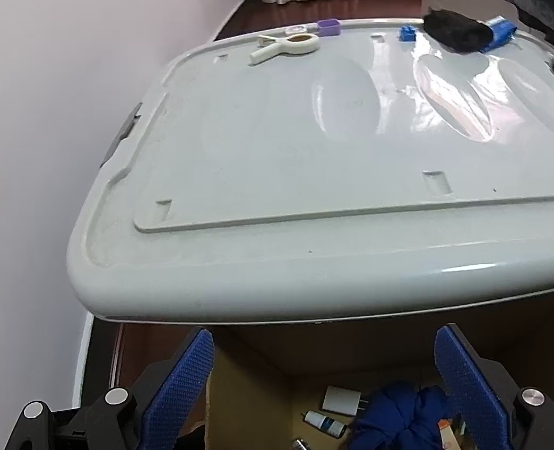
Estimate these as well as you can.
Distance from camera to point (318,396): does it exceed 82 centimeters? no
Distance from camera to point (104,114): does it exceed 30 centimeters? yes
Distance from camera to point (480,242): does it exceed 30 centimeters? no
Distance from camera to point (357,3): does it exceed 400 centimeters? no
